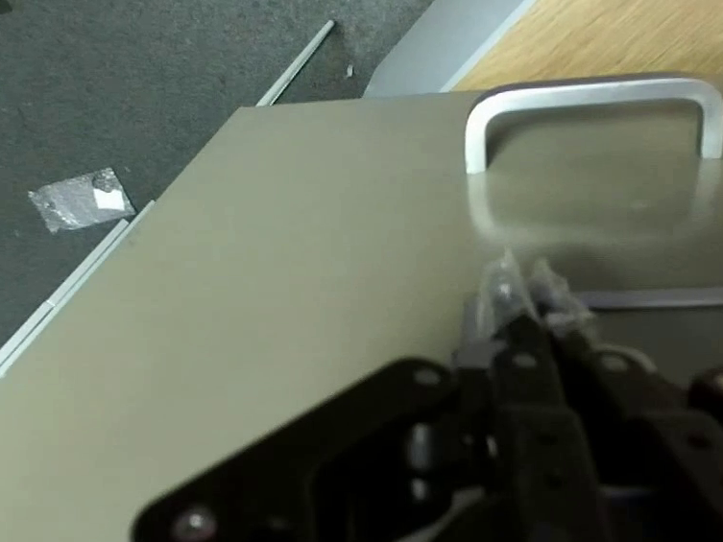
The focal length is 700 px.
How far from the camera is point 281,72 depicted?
5.064ft

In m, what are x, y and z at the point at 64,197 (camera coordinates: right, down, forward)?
(-0.758, -0.190, 1.833)

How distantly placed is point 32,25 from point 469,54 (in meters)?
1.428

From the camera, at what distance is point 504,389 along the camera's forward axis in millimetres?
117

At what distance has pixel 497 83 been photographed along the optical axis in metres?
0.476

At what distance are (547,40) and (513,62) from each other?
0.085 ft

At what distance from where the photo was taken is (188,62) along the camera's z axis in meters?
1.572

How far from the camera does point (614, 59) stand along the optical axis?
0.456 meters

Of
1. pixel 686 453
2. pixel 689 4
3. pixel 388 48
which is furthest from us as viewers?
pixel 388 48

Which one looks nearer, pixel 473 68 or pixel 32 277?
pixel 473 68

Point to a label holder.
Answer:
[698,296]

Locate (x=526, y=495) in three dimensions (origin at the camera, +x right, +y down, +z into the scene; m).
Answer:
(0.020, 0.027, 0.084)

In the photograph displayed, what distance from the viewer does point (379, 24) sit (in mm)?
1448

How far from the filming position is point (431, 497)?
11.6cm

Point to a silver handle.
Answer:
(596, 93)

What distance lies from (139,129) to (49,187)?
32.6 centimetres

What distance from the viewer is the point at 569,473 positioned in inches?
3.48

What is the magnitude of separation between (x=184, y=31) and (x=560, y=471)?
1597 millimetres

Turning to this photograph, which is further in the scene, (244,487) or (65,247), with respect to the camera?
(65,247)
